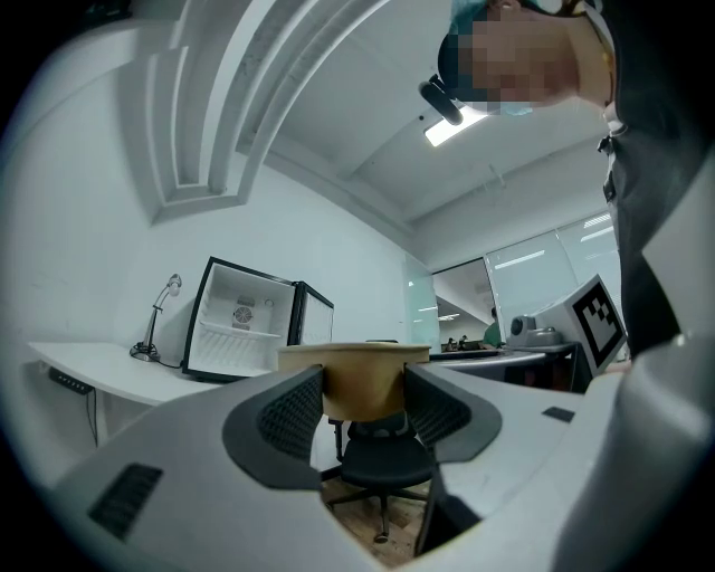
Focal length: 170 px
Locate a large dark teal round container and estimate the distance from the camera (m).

I can't tell, because I don't see any large dark teal round container.

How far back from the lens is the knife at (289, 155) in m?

I can't answer that: there isn't a knife in the photo.

Find the mini fridge and give the pixel.

(240, 323)

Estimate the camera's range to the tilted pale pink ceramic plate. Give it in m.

I can't find the tilted pale pink ceramic plate in this picture.

